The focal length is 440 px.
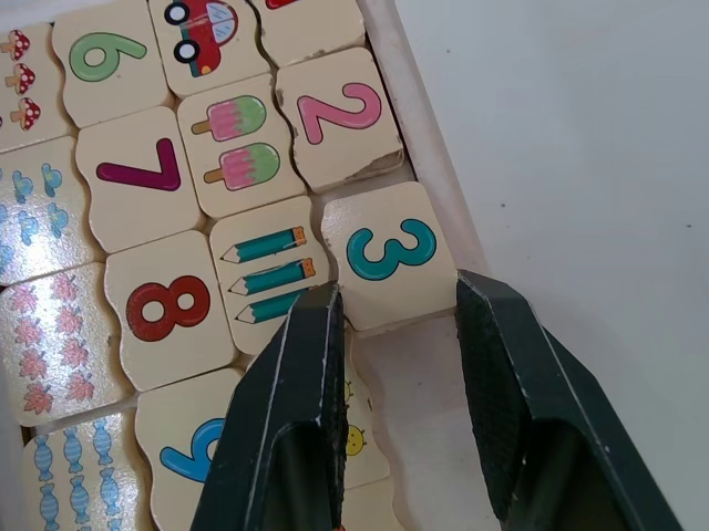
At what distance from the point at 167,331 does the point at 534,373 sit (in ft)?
0.274

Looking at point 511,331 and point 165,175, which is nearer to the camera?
point 511,331

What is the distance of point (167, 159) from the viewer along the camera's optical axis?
111 mm

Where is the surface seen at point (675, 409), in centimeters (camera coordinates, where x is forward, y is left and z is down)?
(10.3, -7.8, 3.5)

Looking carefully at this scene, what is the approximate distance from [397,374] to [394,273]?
0.082ft

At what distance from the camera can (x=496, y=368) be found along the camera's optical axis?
71mm

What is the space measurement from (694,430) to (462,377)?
0.186 ft

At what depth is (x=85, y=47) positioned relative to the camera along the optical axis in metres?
0.116

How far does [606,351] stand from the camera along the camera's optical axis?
0.105 m

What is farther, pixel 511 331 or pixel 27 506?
pixel 27 506

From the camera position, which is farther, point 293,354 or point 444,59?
point 444,59

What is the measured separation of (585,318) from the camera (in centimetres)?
10.6

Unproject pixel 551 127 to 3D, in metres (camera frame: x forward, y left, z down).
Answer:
(0.113, -0.052, -0.036)

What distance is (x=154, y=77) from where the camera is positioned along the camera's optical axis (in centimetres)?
11.4

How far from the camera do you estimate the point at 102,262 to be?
10.9 centimetres

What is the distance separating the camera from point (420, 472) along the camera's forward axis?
101 mm

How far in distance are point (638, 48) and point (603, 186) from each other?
4.1 cm

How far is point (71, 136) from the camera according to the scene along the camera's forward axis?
0.114 m

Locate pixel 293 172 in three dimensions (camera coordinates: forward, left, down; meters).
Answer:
(0.110, 0.015, -0.024)

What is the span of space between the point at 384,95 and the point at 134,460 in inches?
4.32

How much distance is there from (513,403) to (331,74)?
91 mm
